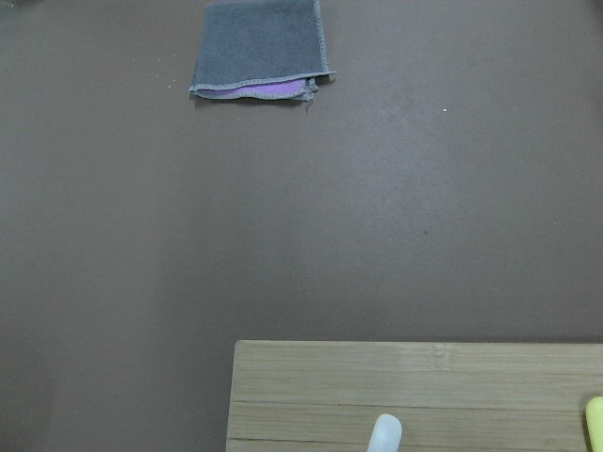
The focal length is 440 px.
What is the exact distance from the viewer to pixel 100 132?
1.379 ft

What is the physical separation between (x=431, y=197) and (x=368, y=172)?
0.186 ft

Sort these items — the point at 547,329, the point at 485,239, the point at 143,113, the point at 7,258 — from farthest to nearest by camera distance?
the point at 143,113, the point at 7,258, the point at 485,239, the point at 547,329

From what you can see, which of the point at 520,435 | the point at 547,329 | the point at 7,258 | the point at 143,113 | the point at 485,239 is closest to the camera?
the point at 520,435

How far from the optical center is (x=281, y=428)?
286 mm

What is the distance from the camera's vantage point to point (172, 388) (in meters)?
0.318

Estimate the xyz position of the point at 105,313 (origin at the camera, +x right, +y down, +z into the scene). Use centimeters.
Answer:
(-15.6, 7.0, 34.6)

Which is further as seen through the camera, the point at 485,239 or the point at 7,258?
the point at 7,258

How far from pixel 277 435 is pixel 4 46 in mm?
502

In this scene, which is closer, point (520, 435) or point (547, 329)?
point (520, 435)

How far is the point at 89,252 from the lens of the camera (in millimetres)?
369

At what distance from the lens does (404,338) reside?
318 mm

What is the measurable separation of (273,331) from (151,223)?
5.66 inches

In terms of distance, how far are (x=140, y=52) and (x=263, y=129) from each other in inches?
6.78

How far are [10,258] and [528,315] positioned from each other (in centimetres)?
42.0

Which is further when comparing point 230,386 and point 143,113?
point 143,113

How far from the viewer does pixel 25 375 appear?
331 millimetres

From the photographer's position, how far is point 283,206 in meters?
0.371

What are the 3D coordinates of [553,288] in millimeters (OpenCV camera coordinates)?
(186, 48, 323)

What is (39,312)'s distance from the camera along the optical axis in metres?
0.351

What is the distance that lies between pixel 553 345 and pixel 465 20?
0.323m

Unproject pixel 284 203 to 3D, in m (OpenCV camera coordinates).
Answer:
(-0.016, -0.018, 0.372)

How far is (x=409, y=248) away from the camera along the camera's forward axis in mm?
347
